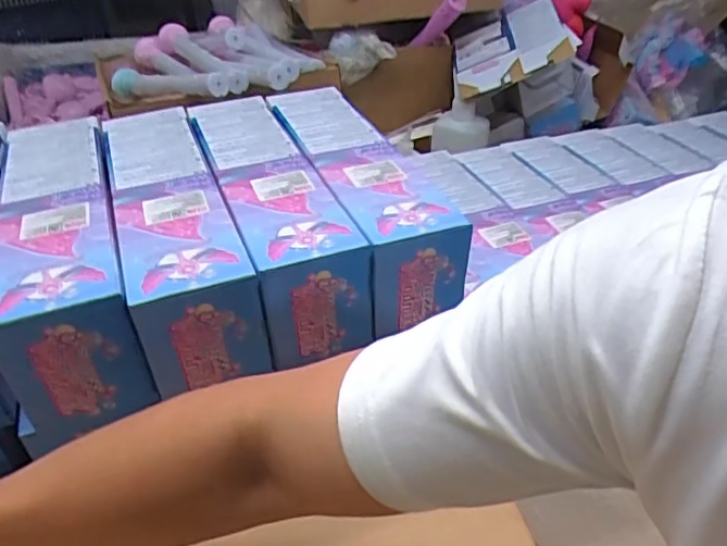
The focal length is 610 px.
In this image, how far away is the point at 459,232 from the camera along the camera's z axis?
19.41 inches

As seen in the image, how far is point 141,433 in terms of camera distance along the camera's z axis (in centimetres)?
32.6

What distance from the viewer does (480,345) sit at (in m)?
0.237

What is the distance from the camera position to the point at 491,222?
71.4 centimetres

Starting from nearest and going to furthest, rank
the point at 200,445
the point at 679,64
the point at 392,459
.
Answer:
the point at 392,459 → the point at 200,445 → the point at 679,64

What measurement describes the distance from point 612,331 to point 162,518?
0.240 m

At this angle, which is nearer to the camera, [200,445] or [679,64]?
[200,445]

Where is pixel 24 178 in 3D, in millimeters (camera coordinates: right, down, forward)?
(-302, -84, 558)

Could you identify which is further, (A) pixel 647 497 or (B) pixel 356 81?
(B) pixel 356 81

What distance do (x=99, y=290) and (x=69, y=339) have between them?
1.53 inches

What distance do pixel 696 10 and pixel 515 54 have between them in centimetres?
85.5

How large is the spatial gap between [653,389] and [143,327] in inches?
13.28

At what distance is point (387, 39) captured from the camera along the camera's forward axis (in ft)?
3.663

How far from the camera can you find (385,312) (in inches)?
20.12

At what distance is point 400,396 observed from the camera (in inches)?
9.85

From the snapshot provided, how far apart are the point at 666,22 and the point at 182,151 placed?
135.5 centimetres

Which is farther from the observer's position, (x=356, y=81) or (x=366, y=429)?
(x=356, y=81)

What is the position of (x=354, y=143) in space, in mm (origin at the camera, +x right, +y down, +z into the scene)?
(-8, -131, 619)

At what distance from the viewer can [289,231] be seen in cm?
48.1

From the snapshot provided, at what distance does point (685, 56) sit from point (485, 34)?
0.608 meters

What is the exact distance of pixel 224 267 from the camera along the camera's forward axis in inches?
17.25

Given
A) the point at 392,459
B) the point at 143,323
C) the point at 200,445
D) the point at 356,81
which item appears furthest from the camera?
the point at 356,81

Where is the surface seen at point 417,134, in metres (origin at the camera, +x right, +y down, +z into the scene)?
(0.100, -0.253, 1.117)
